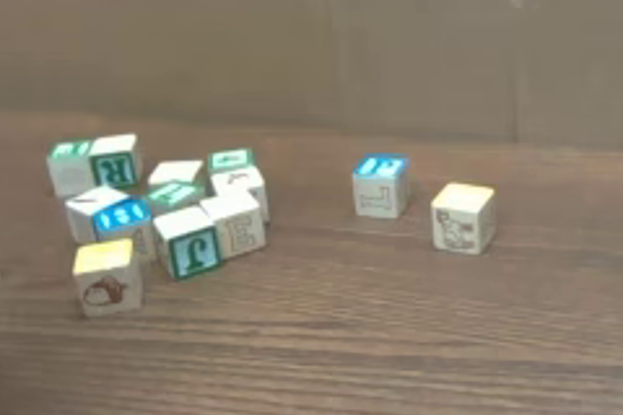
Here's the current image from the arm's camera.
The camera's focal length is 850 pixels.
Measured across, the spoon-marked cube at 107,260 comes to 3.4 cm.
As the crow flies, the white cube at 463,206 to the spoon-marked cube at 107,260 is 20.2 cm.
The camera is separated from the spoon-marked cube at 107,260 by 46.6 cm.
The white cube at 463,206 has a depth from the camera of 49.2 cm.
